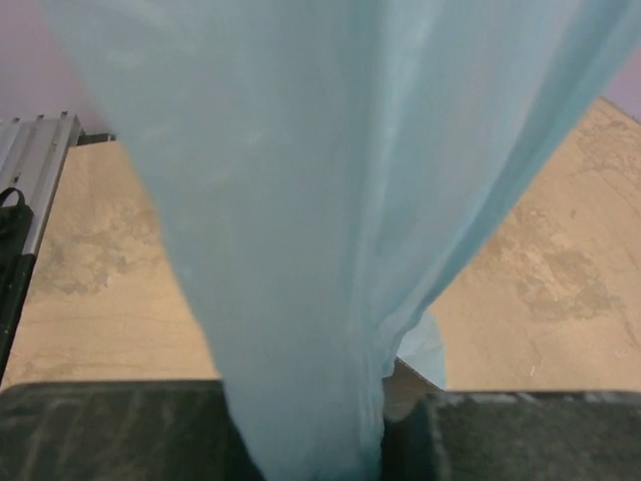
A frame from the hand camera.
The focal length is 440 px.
Judging by eye, point (x=18, y=282) is 391 millimetres from the camera.
For point (x=58, y=110) versus point (x=599, y=385), closer to the camera is point (x=599, y=385).
The picture puts point (x=493, y=277) at a depth of 371 millimetres.
In camera coordinates, point (x=505, y=353) has a depth of 318 millimetres.
The camera sees point (x=504, y=299) at a depth of 354 millimetres.
The actual distance between point (x=6, y=114) and point (x=599, y=385) is close to 717 millimetres.
Point (x=6, y=114) appears at a camera distance of 579 millimetres.
Point (x=504, y=299) and point (x=493, y=277) sit about 24 millimetres from each other.
